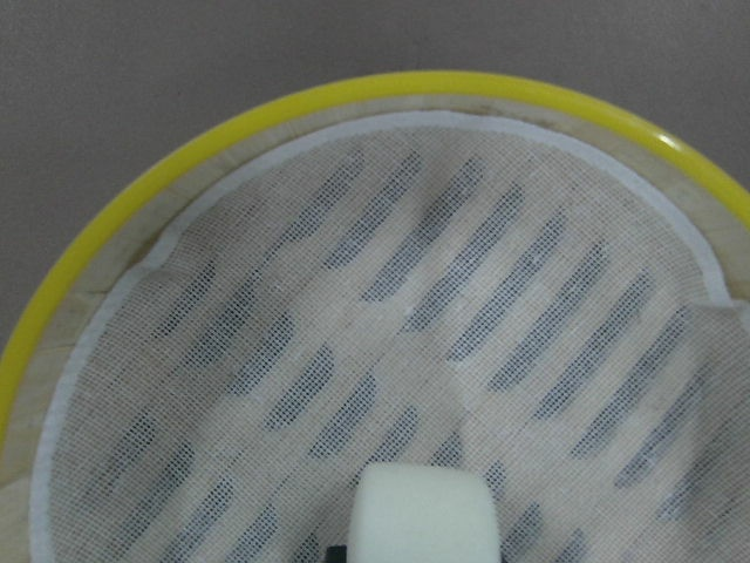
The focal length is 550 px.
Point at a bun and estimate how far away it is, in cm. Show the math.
Position in the image: (422, 510)
Edge pixels: (353, 513), (493, 513)
Size in the image = 493 - 353 = 140 px
True size ~ 3.0 cm
Depth = focal length * true size / size in the image = 550 * 3.0 / 140 = 11.8 cm
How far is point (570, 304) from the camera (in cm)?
16.7
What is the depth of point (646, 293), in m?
0.164
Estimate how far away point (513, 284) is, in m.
0.167
